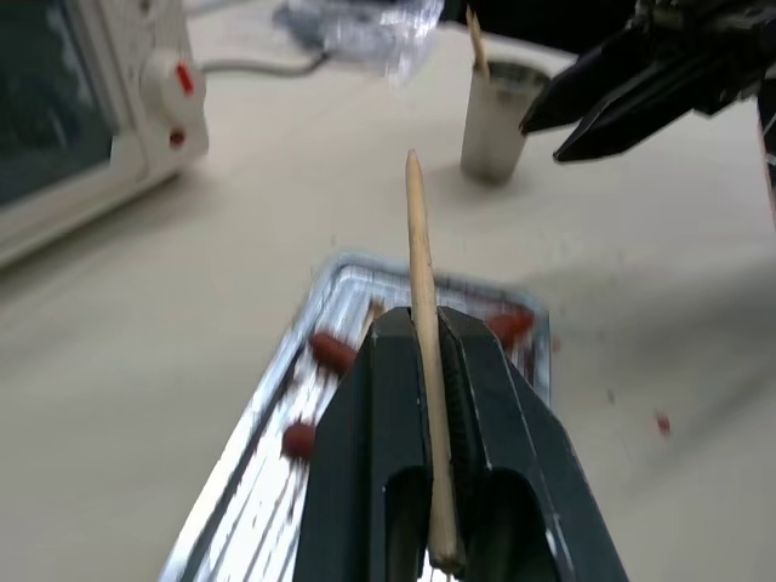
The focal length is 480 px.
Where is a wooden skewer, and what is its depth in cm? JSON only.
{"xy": [445, 548], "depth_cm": 6.2}
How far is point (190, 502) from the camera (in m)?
0.189
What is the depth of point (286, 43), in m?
0.556
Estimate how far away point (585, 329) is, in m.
0.272
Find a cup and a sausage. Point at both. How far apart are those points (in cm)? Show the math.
Cup: pixel (502, 97), depth ≈ 34.6 cm
Sausage: pixel (332, 354), depth ≈ 24.0 cm
Difference across the image ≈ 20.7 cm
Depth difference = 34.6 − 24.0 = 10.6 cm
Total distance = √(difference across the image² + depth difference²) = √(20.7² + 10.6²) = 23.3 cm
